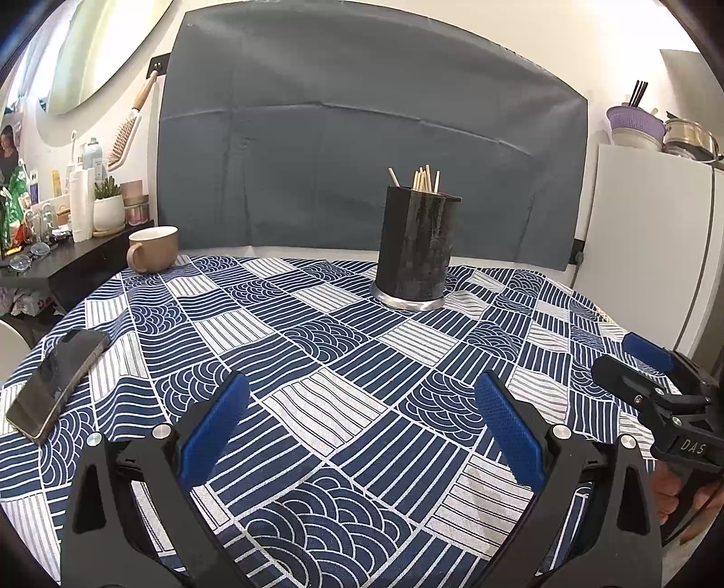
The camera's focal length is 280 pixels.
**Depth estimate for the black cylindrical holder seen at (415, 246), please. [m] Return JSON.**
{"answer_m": 0.361}

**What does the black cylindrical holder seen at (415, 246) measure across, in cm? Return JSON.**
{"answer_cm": 10.1}

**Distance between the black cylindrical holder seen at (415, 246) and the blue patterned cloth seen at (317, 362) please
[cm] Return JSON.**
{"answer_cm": 19.9}

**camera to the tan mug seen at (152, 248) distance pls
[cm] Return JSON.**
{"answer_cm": 36.9}

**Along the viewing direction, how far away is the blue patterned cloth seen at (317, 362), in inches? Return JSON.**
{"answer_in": 10.2}

